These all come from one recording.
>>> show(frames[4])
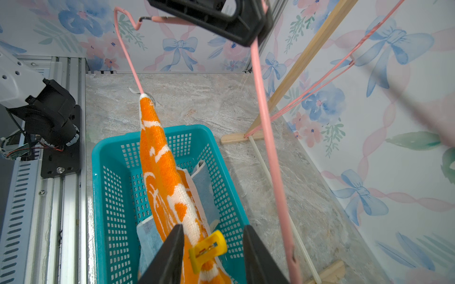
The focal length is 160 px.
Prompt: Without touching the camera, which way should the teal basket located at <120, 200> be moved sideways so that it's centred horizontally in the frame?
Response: right

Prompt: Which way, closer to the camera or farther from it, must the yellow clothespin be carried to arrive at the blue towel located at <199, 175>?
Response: farther

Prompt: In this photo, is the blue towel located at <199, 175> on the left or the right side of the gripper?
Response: left

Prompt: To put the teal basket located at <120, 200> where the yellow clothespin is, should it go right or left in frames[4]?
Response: right

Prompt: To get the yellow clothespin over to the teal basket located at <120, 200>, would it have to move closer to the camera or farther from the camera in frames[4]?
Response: farther

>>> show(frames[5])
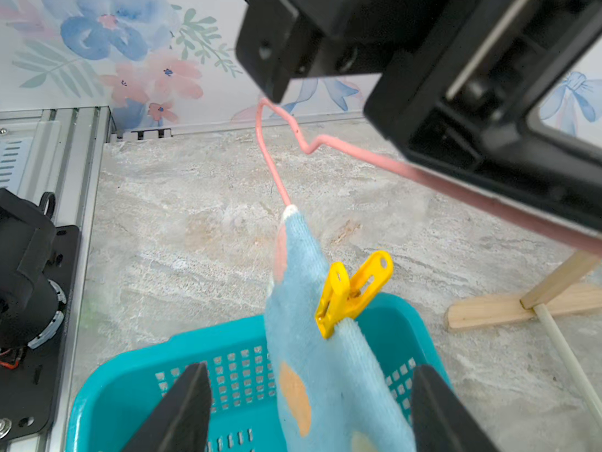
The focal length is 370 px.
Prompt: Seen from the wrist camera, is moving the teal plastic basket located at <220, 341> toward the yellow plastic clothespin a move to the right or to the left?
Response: right

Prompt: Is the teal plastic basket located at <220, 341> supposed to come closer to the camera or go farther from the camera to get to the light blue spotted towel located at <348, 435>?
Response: closer

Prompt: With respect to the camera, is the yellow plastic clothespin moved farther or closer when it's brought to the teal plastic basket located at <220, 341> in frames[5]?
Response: farther

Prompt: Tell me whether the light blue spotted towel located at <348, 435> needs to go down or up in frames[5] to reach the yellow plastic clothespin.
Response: up

